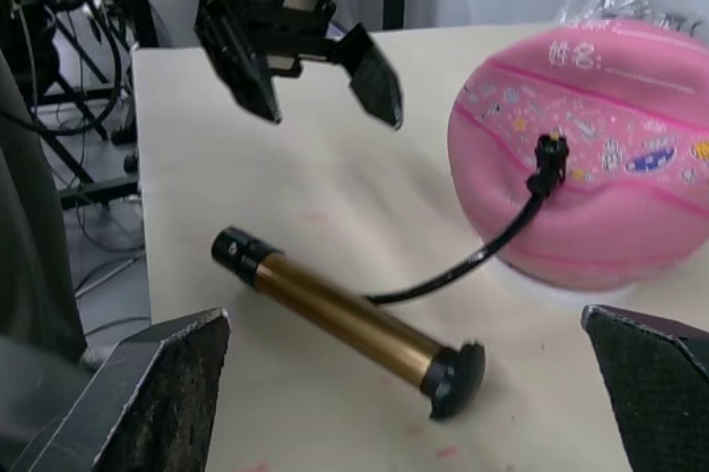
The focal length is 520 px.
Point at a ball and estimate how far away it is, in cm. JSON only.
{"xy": [610, 149], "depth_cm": 28.6}
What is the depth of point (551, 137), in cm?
28.4
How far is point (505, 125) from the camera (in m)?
0.322
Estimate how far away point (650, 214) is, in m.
0.258
